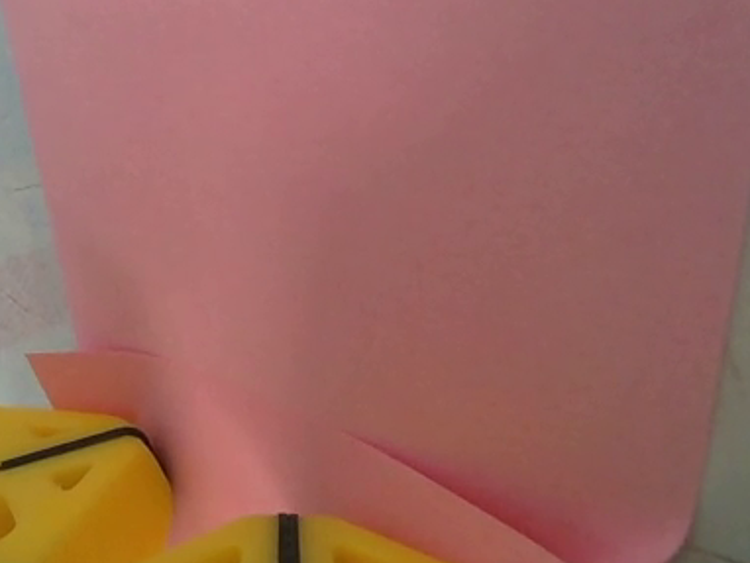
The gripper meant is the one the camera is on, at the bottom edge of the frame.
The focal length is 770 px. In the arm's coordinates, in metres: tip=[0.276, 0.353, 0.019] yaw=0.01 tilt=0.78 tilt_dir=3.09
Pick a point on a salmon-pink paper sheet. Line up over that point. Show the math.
Salmon-pink paper sheet: pixel (397, 71)
Going straight down, the gripper lands at: (330, 525)
Gap right in the picture ≈ 0.009 m
Gap up in the picture ≈ 0.058 m
Picture right, in the arm's axes = (cos(yaw), sin(yaw)) = (cos(0.01), sin(0.01)) = (1.000, 0.010)
Picture up, in the arm's axes = (-sin(yaw), cos(yaw)) = (-0.010, 1.000)
Move = gap right * picture right + gap up * picture up = 0.009 * (1.000, 0.010) + 0.058 * (-0.010, 1.000) = (0.008, 0.058) m
Goal = tip + move = (0.276, 0.353) + (0.008, 0.058) = (0.284, 0.411) m
Distance to move = sqrt(0.008^2 + 0.058^2) = 0.059 m
Lined up before moving (within 0.02 m)? 0.059 >= 0.02, so no
